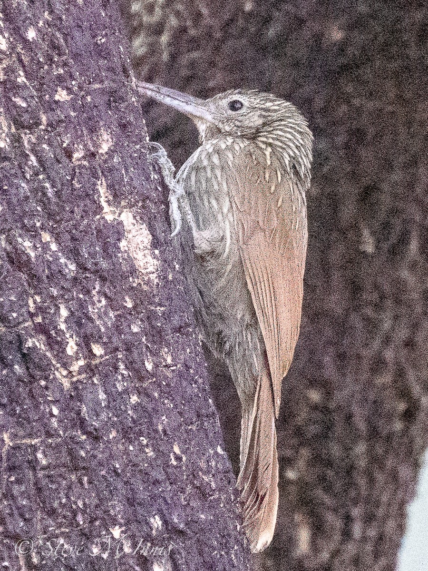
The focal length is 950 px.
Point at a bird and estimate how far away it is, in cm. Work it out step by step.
Position in the image: (247, 262)
Opposite edges: (233, 91), (264, 547)
Apparent size = sqrt((264 - 233)^2 + (547 - 91)^2) = 457 px
Physical size: about 18.8 cm
Depth = focal length * physical size / apparent size = 950 * 18.8 / 457 = 39.1 cm
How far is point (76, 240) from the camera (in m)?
0.294
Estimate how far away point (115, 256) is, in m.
0.299
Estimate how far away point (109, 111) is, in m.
0.302
